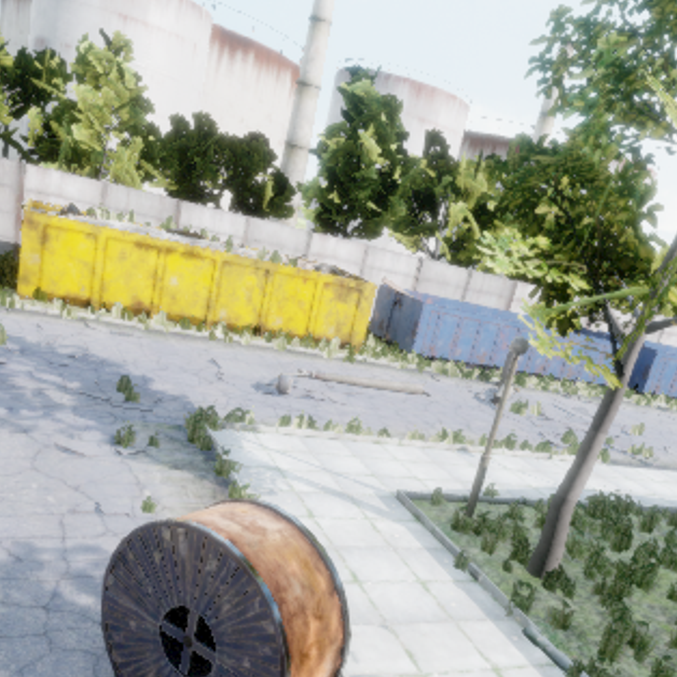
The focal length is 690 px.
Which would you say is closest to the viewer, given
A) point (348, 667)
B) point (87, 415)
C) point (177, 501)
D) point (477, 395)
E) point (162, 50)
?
point (348, 667)

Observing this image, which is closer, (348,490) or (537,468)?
(348,490)

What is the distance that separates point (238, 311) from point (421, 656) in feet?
60.1

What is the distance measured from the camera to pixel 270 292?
25.0m

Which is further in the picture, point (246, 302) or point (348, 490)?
point (246, 302)

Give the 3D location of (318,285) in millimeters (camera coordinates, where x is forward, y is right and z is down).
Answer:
(25579, -651, -1708)

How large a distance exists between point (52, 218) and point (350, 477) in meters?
14.1

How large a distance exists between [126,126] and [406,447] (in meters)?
20.5

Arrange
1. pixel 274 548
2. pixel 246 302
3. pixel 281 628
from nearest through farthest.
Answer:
pixel 281 628
pixel 274 548
pixel 246 302

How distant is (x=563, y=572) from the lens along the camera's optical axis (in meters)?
10.3

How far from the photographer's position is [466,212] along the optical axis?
3857 centimetres

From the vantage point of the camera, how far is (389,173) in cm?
3626

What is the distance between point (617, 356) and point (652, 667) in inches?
160

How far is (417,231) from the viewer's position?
38.4m

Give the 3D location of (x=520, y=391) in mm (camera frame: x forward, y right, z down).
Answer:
(26585, 7183, 2173)

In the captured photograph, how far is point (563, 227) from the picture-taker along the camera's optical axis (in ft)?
31.5

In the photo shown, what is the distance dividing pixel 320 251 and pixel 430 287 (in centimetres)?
606

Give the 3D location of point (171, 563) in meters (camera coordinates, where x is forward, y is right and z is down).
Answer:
(5.54, -1.36, 1.87)

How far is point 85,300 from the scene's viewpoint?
23.1 metres

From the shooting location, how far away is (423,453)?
1569 centimetres

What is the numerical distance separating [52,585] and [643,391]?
3100cm

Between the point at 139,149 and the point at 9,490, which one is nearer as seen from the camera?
the point at 9,490

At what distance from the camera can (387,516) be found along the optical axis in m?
11.6
